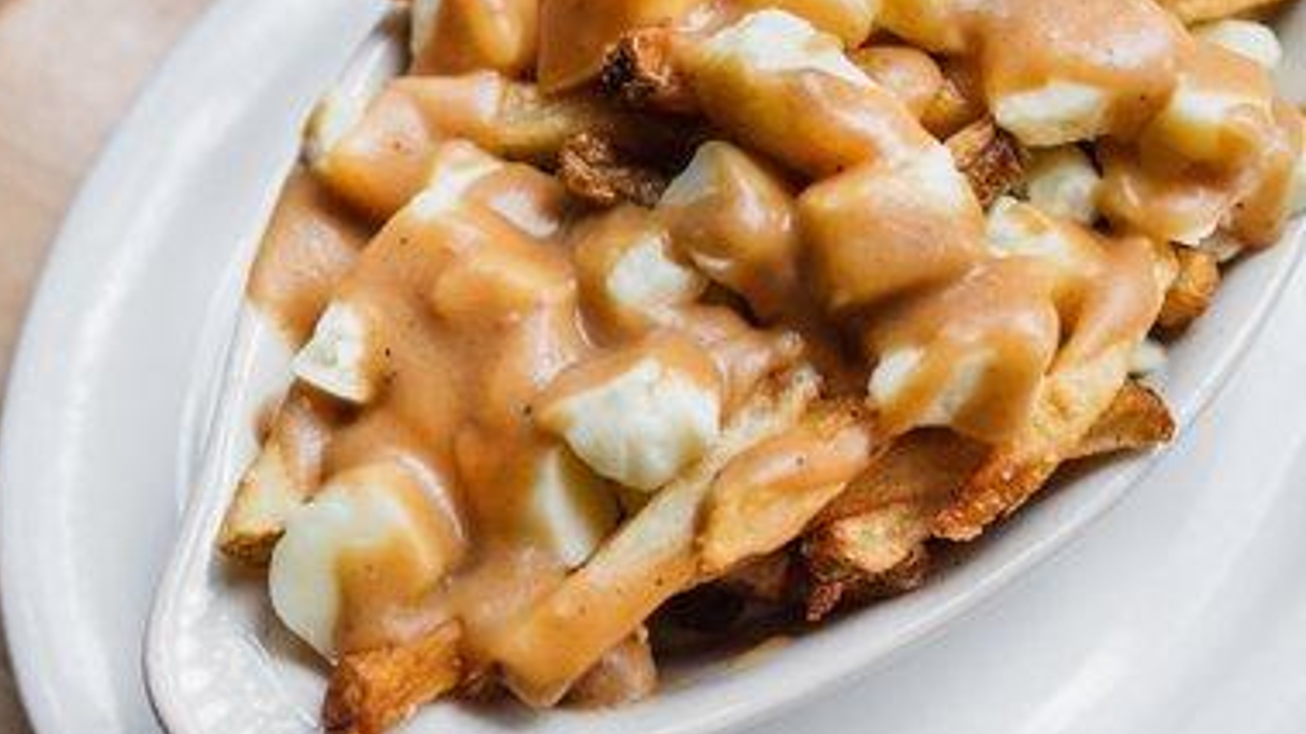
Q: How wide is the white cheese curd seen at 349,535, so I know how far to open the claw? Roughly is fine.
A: 21 mm.
